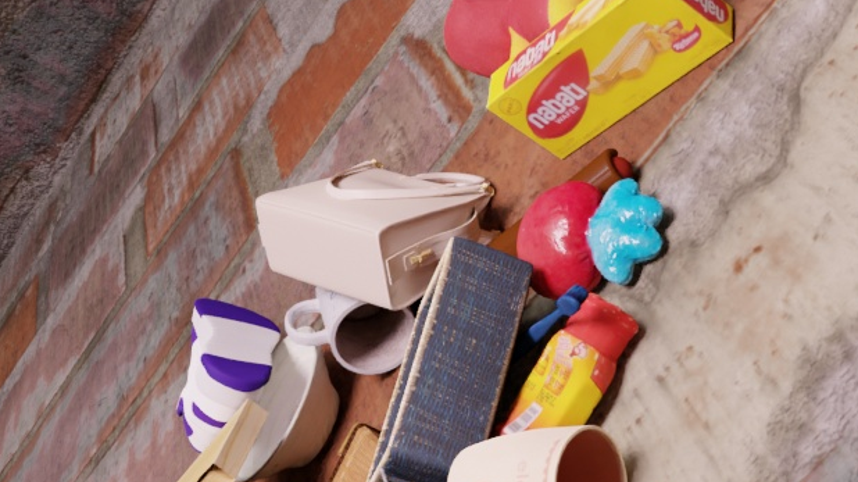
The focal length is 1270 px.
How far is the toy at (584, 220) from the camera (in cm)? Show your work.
Opposite edges: (517, 242), (663, 242)
Actual size across the line of sight ≈ 11.5 cm
Size in the image = 663 - 517 = 146 px
Depth = focal length · actual size / size in the image = 1270 · 11.5 / 146 = 100.0 cm
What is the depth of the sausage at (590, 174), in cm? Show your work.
Opposite edges: (493, 247), (626, 158)
Actual size across the line of sight ≈ 13.3 cm
Size in the image = √((626 - 493)² + (247 - 158)²) = 160 px
Depth = focal length · actual size / size in the image = 1270 · 13.3 / 160 = 105.6 cm
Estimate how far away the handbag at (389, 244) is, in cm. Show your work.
Opposite edges: (255, 203), (480, 232)
Actual size across the line of sight ≈ 21.1 cm
Size in the image = √((480 - 255)² + (232 - 203)²) = 227 px
Depth = focal length · actual size / size in the image = 1270 · 21.1 / 227 = 118.0 cm
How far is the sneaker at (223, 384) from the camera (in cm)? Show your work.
Opposite edges: (224, 301), (201, 451)
Actual size across the line of sight ≈ 15.5 cm
Size in the image = √((224 - 201)² + (451 - 301)²) = 152 px
Depth = focal length · actual size / size in the image = 1270 · 15.5 / 152 = 129.5 cm
